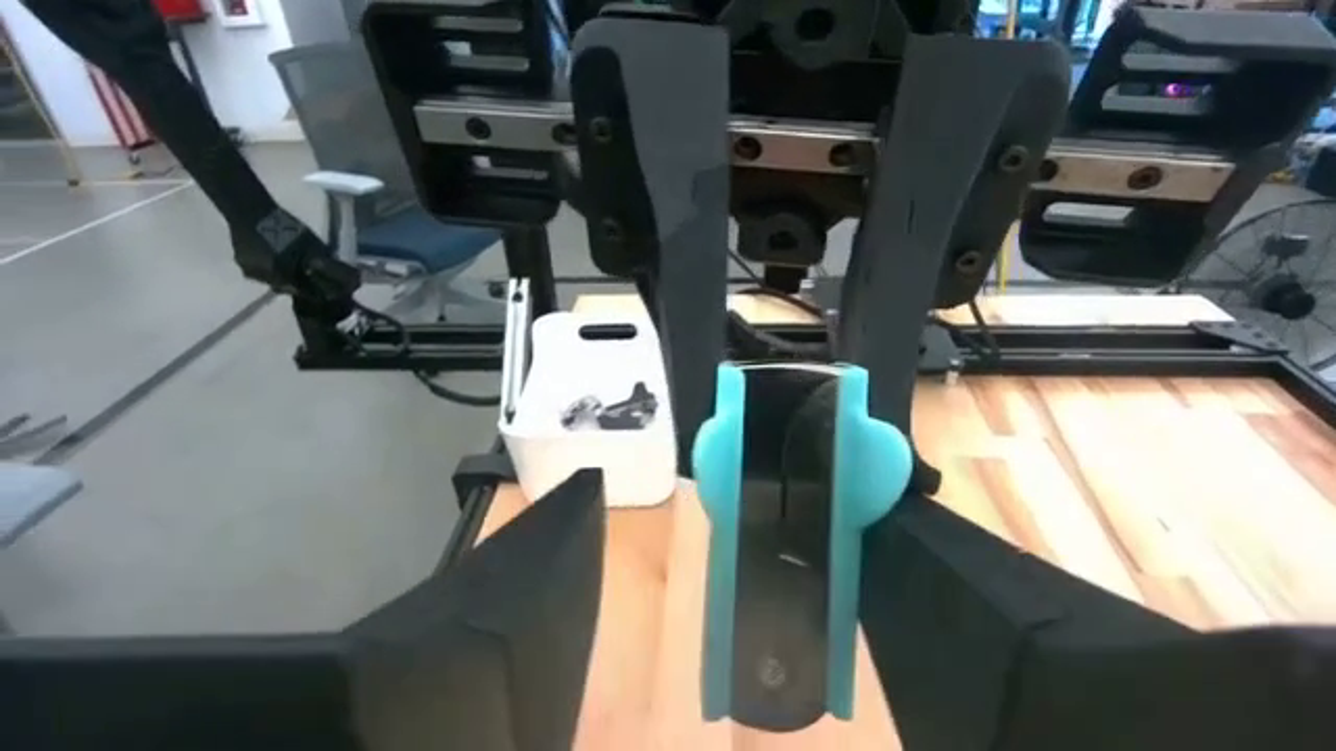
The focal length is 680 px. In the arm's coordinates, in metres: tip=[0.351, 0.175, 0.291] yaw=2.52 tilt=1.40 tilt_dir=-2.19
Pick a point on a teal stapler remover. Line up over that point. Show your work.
Teal stapler remover: pixel (783, 530)
Where the gripper would land: (726, 494)
Error right in the picture: about 0.006 m
Error up in the picture: about -0.015 m
Picture right, in the arm's axes = (cos(yaw), sin(yaw)) = (cos(2.52), sin(2.52)) = (-0.813, 0.582)
Picture up, in the arm's axes = (-sin(yaw), cos(yaw)) = (-0.582, -0.813)
Move = error right * picture right + error up * picture up = 0.006 * (-0.813, 0.582) + (-0.015) * (-0.582, -0.813) = (0.004, 0.016) m
Goal = tip + move = (0.351, 0.175) + (0.004, 0.016) = (0.355, 0.191) m
Length of the move = sqrt(0.004^2 + 0.016^2) = 0.016 m
Lined up before moving (within 0.02 m)? 0.016 < 0.02, so yes
